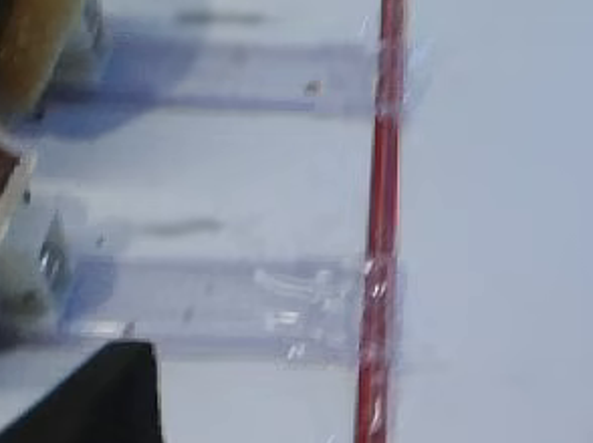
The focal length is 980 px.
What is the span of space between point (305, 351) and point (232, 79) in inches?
5.19

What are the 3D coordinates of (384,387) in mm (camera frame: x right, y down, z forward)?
(30, 56, 335)

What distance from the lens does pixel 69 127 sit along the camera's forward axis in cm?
40.6

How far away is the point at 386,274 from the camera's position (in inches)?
14.17

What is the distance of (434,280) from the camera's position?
35.7 cm

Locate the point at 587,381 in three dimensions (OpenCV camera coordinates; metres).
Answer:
(0.099, 0.055, 0.332)

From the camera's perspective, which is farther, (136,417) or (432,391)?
(432,391)

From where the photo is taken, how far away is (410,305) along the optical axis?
0.35 metres

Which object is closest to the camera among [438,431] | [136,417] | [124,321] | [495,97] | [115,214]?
[136,417]

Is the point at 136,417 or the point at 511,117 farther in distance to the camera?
the point at 511,117

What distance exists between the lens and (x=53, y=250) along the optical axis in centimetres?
33.6

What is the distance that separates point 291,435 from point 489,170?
131 millimetres

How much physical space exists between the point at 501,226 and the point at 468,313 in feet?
0.13

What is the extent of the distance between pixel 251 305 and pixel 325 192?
2.20 inches

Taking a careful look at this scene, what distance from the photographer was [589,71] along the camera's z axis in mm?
413

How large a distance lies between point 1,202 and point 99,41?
117 millimetres

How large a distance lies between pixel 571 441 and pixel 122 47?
247mm

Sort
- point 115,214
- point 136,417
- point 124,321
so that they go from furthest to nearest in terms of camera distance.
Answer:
point 115,214 → point 124,321 → point 136,417

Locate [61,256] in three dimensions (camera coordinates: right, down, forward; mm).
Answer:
(-78, 11, 345)

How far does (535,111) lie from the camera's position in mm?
402

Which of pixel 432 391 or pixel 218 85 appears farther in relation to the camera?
pixel 218 85

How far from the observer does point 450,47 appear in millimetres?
425

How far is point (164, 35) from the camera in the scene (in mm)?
435
